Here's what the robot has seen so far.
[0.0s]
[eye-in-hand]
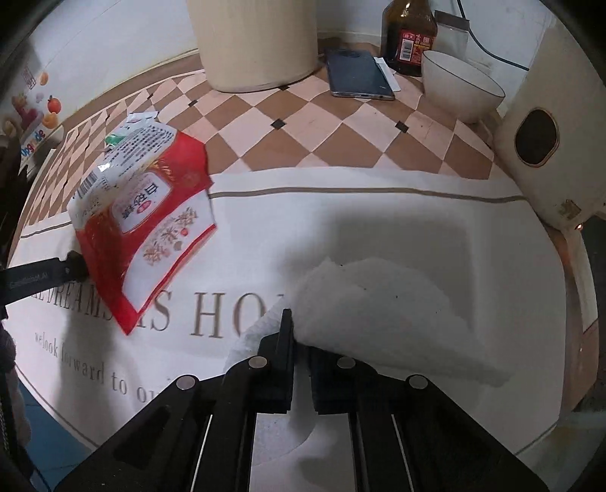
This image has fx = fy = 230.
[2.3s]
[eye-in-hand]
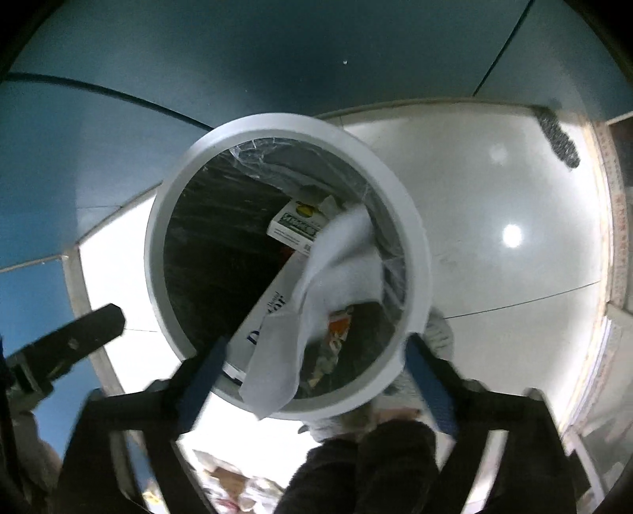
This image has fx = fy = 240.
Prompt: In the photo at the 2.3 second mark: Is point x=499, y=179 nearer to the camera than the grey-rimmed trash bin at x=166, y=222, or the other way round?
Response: The grey-rimmed trash bin at x=166, y=222

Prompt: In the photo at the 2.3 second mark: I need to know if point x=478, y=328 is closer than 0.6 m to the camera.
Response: Yes

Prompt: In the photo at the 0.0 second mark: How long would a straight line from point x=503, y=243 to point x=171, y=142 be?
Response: 0.275 m

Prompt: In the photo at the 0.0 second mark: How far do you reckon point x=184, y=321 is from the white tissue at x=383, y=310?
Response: 0.103 m

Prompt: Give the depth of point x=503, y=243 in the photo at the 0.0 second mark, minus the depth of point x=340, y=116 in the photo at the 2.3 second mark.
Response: -0.194 m

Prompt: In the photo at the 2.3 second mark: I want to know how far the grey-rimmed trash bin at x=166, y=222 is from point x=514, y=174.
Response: 0.460 m

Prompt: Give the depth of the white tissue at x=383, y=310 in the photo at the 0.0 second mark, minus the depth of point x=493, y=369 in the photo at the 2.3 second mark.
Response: -0.224 m

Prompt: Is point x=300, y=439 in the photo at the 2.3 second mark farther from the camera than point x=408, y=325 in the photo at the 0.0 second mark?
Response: Yes

